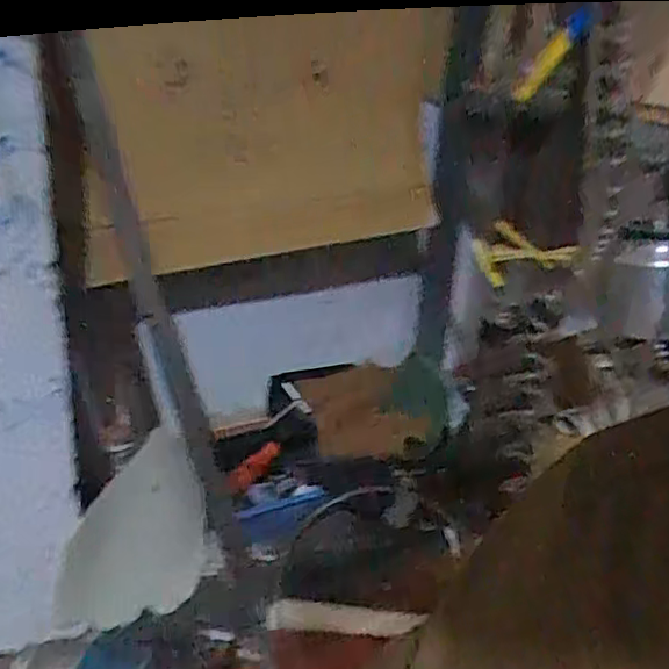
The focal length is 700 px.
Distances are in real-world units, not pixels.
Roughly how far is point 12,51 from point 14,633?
550mm

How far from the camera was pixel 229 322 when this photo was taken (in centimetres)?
99.5

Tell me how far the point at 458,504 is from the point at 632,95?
1.794 ft

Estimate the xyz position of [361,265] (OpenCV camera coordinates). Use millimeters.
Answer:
(39, -98, 998)

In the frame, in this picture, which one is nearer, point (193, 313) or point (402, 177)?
point (402, 177)

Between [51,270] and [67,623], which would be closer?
[51,270]

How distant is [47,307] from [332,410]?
1.610 feet

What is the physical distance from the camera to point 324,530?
36.17 inches

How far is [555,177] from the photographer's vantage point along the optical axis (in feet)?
2.788

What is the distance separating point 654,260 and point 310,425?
0.500 meters

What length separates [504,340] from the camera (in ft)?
2.927

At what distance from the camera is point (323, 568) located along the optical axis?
915mm

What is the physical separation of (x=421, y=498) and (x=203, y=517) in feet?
0.954

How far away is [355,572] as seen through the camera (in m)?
0.927

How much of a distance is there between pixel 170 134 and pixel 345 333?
0.727 metres

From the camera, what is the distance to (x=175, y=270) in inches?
31.79

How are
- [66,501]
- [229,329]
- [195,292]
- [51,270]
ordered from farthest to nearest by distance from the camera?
[229,329] → [195,292] → [66,501] → [51,270]

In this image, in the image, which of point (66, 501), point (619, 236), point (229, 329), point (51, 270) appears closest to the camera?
point (51, 270)

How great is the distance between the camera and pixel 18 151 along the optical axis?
22.01 inches

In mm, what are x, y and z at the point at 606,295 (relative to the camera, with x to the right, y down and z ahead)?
(322, -46, 831)

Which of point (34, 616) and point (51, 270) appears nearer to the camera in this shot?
point (51, 270)

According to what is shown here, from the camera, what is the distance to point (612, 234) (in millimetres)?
817

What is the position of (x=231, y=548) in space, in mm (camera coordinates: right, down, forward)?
(-128, 267, 875)
